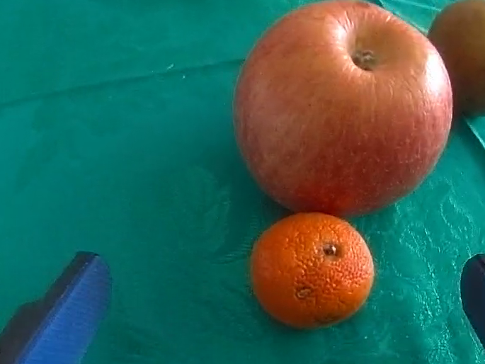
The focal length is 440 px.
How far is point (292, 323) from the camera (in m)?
0.112
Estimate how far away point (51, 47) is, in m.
0.205
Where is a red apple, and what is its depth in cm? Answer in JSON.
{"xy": [344, 94], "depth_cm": 10.9}
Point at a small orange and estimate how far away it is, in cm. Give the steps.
Location: (312, 266)
Edge pixels: (250, 270), (374, 270)
Apparent span = 374 - 250 = 124 px
Real span ~ 3.3 cm
Distance from the camera = focal length * real span / apparent span = 440 * 3.3 / 124 = 11.7 cm
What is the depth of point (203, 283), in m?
0.128
